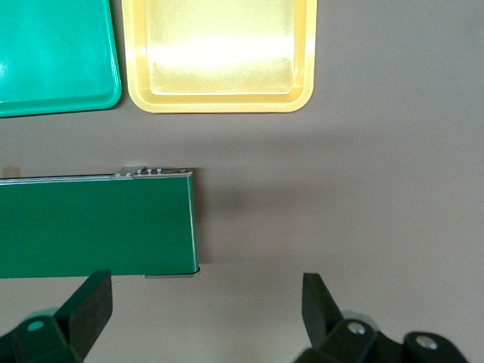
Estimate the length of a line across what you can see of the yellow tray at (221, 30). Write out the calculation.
Real size ~ 26.3 cm
Opposite edges: (124, 36), (314, 36)
Size in pixels = 314 - 124 = 190 px
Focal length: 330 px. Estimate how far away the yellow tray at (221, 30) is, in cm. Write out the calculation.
Depth = focal length * real size / size in pixels = 330 * 26.3 / 190 = 45.7 cm
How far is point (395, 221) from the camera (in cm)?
52.5
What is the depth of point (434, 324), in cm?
56.5
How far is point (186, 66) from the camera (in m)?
0.483
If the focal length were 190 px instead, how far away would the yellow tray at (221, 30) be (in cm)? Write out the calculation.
Depth = focal length * real size / size in pixels = 190 * 26.3 / 190 = 26.3 cm
